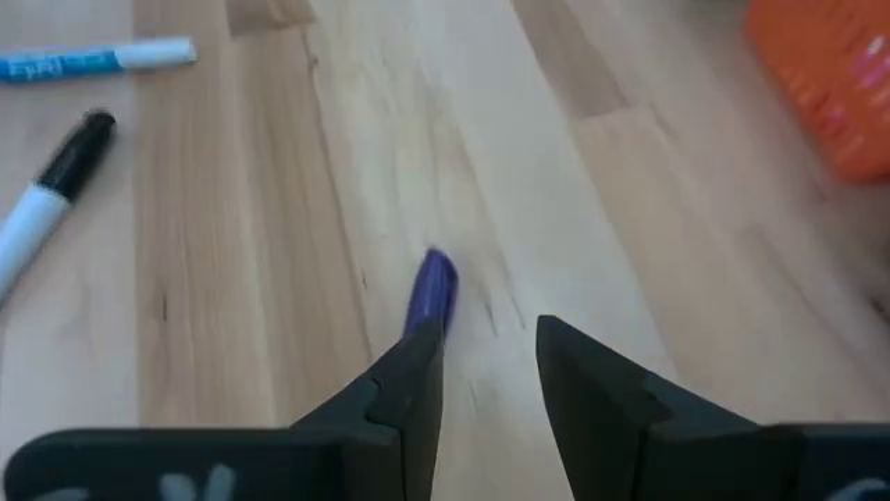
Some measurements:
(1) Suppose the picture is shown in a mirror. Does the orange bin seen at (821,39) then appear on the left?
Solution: yes
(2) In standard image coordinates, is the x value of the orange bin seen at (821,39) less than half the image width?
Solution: no
